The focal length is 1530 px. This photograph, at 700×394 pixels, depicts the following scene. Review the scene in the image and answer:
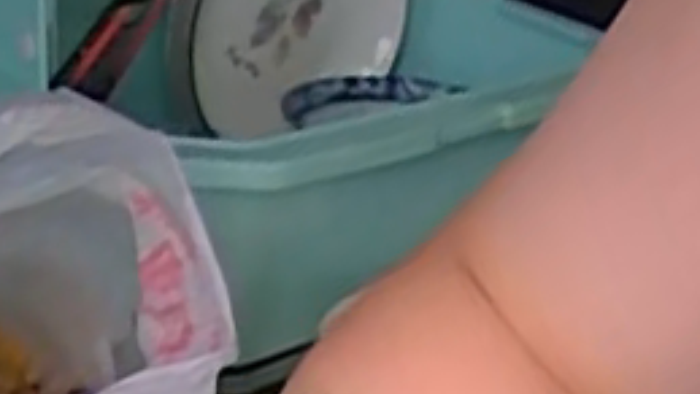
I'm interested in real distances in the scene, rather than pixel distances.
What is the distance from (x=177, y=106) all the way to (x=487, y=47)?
0.776 ft

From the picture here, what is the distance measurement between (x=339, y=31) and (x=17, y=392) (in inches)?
22.14

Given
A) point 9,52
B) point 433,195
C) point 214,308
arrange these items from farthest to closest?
point 9,52, point 433,195, point 214,308

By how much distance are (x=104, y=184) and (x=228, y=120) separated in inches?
16.70

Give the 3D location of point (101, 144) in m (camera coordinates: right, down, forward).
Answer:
(-0.111, -0.024, 0.680)

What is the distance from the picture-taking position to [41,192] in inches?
28.88

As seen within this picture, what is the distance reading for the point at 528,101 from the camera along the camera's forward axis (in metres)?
0.936

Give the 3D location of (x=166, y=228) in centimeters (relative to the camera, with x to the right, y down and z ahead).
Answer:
(-8.8, 1.5, 72.7)

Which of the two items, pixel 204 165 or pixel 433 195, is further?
pixel 433 195

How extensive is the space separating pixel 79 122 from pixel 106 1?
410 millimetres

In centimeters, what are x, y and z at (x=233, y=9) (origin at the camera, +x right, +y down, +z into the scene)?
(-8.4, -13.5, 110.2)

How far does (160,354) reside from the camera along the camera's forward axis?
0.730 m

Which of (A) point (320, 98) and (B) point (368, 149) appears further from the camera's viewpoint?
(A) point (320, 98)

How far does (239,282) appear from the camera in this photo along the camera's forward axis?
2.681 feet

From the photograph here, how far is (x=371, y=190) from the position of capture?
854 millimetres

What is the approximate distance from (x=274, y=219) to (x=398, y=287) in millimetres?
413

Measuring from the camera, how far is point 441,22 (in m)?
1.195

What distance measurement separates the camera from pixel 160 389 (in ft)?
2.215

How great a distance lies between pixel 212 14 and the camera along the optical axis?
108.3cm

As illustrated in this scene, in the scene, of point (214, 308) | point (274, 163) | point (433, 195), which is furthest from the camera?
point (433, 195)

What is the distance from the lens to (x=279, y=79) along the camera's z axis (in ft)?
3.783

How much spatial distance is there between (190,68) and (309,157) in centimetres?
30.7

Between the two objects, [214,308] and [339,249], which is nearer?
[214,308]
